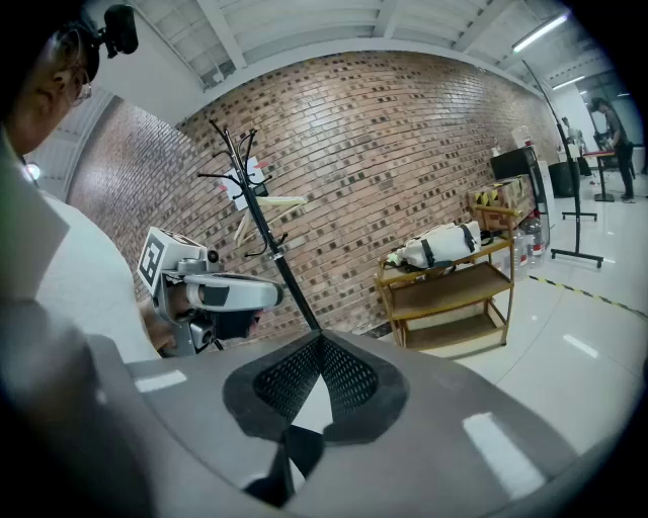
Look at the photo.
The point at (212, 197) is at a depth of 0.940 metres.
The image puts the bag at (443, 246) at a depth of 0.502 metres.
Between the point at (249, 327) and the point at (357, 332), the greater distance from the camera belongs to the point at (357, 332).
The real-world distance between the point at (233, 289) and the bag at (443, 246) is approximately 0.666 metres.
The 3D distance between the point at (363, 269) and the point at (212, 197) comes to 1.233 metres.
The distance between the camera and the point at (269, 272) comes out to 1.058 metres.
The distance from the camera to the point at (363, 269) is 1.075 metres.
